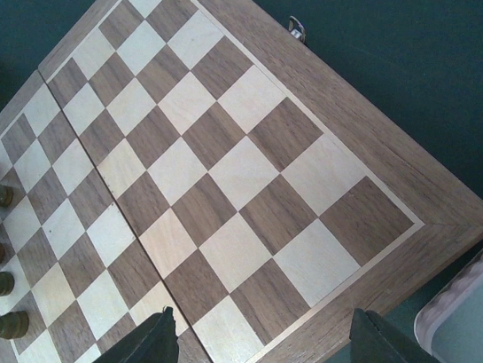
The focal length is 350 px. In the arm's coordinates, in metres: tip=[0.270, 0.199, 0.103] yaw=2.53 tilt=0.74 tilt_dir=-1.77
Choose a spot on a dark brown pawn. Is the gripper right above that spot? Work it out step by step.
Dark brown pawn: at (11, 326)
Going straight down, the gripper lands at: (314, 311)
Error right in the image ≈ -0.191 m
Error up in the image ≈ -0.014 m
Image right, in the arm's axes = (cos(yaw), sin(yaw)) = (cos(2.53), sin(2.53)) = (-0.819, 0.574)
Image up, in the arm's axes = (-sin(yaw), cos(yaw)) = (-0.574, -0.819)
Move = error right × image right + error up × image up = -0.191 × (-0.819, 0.574) + (-0.014) × (-0.574, -0.819) = (0.164, -0.098) m
Goal = tip + move = (0.270, 0.199) + (0.164, -0.098) = (0.434, 0.101) m
Length of the move = √(0.164² + (-0.098)²) = 0.191 m
Lined up (within 0.02 m)? 0.191 ≥ 0.02, so no
